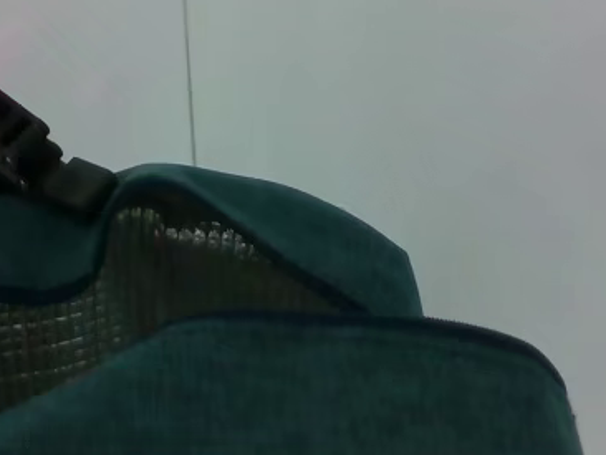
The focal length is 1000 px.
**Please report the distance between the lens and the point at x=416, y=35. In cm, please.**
Its depth is about 50.4 centimeters.

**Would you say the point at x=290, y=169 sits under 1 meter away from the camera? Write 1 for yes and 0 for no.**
1

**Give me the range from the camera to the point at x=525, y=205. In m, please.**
Approximately 0.466 meters.

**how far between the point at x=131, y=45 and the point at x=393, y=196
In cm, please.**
roughly 26.8 centimeters

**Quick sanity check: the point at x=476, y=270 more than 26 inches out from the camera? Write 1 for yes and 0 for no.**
0

